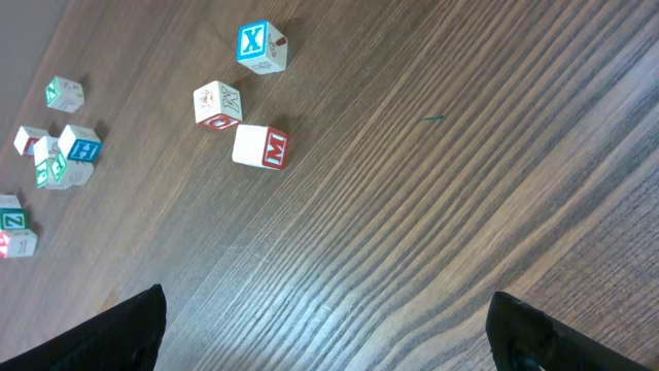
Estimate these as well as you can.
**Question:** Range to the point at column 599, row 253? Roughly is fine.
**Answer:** 18 centimetres.

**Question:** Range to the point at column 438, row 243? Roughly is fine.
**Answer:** 22 centimetres.

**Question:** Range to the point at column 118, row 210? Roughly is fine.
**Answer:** 38 centimetres.

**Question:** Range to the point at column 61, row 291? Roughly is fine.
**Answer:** 42 centimetres.

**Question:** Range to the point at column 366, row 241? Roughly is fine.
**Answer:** 24 centimetres.

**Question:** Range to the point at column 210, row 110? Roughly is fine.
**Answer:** 28 centimetres.

